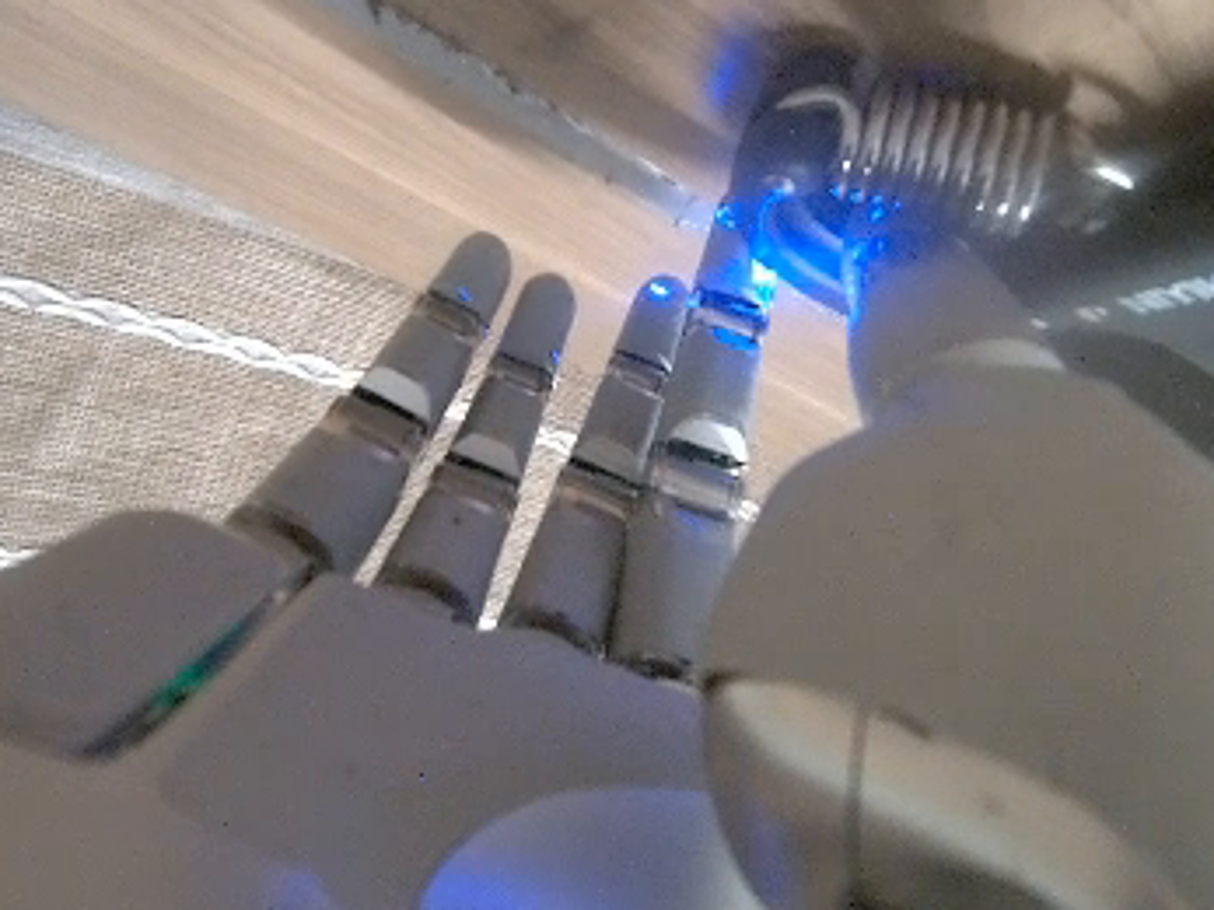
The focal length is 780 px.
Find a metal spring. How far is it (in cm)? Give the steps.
Pixel: (949, 148)
Opposite edges: (846, 130), (1047, 180)
Apparent size = √((1047 - 846)² + (180 - 130)²) = 207 px
Actual size ≈ 2.6 cm
Depth = focal length · actual size / apparent size = 780 · 2.6 / 207 = 9.8 cm
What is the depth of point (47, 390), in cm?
33.5
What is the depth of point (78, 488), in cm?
34.3
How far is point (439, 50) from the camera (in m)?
0.148
